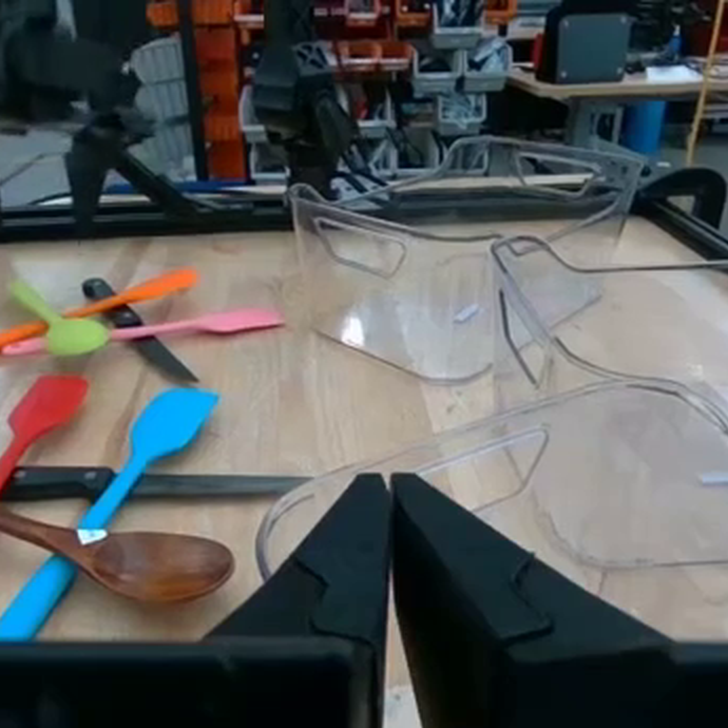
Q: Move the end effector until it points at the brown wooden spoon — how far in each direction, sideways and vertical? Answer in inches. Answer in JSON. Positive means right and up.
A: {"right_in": -3.1, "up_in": -4.8}
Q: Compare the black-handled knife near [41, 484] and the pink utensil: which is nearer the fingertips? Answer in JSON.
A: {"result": "black-handled knife"}
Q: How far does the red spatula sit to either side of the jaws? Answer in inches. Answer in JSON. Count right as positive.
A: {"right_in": -6.9}
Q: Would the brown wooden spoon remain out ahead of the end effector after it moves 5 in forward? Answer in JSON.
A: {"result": true}
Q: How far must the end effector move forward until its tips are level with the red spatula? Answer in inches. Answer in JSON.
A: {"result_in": 11.4}
